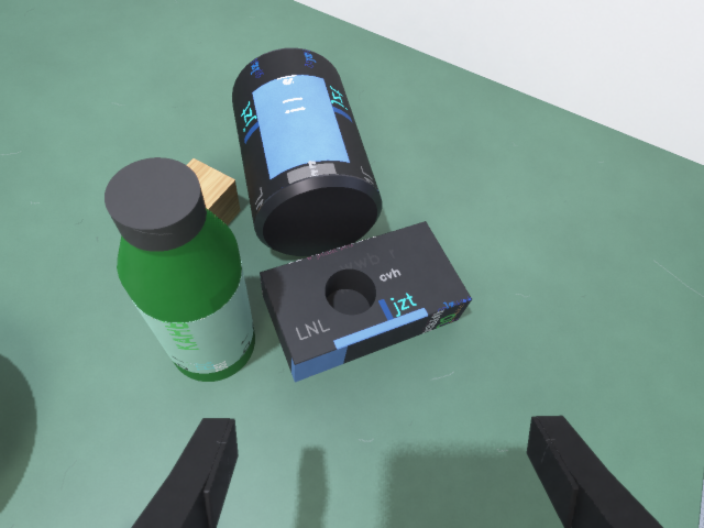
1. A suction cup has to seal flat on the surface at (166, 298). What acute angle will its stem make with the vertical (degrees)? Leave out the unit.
69
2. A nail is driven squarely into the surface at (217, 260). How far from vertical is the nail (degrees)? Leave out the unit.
69
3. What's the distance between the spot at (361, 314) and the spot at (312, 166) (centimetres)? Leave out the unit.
8
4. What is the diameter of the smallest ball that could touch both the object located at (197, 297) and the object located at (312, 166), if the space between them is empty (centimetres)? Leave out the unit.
3
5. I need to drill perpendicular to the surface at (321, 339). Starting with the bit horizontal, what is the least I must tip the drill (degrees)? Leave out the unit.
90
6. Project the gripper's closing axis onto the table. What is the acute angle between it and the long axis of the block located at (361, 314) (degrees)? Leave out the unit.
23
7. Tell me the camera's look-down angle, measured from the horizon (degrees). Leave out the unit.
59
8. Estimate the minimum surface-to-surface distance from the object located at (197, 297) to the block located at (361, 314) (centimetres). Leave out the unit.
1
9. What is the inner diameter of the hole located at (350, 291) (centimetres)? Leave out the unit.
3
